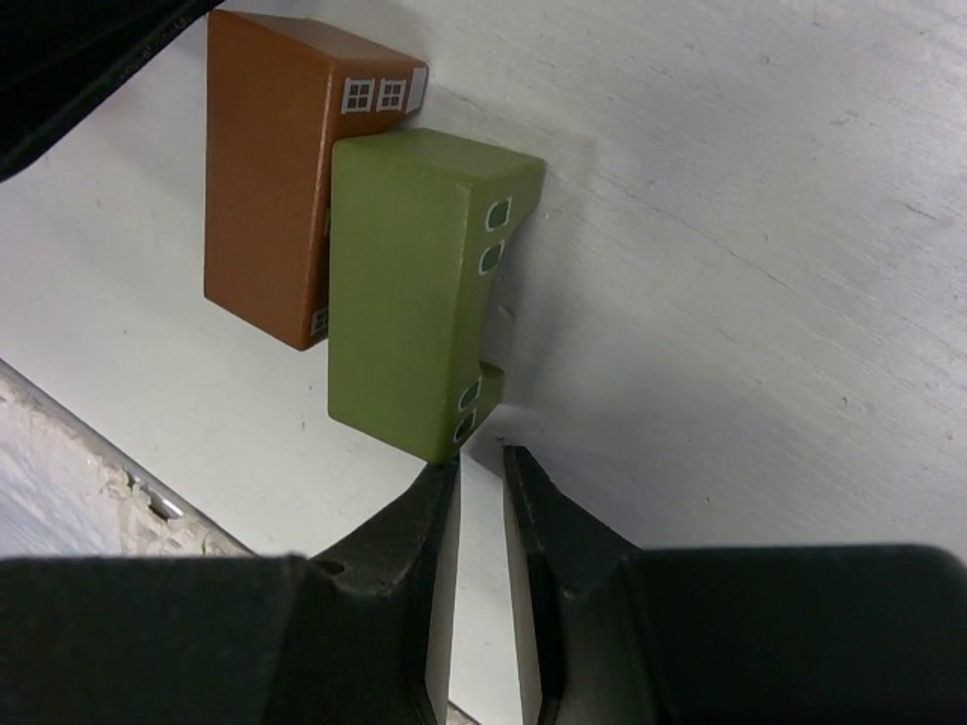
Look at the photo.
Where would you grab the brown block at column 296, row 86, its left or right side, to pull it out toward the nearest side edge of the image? left
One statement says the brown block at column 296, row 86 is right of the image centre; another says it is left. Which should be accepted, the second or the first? the second
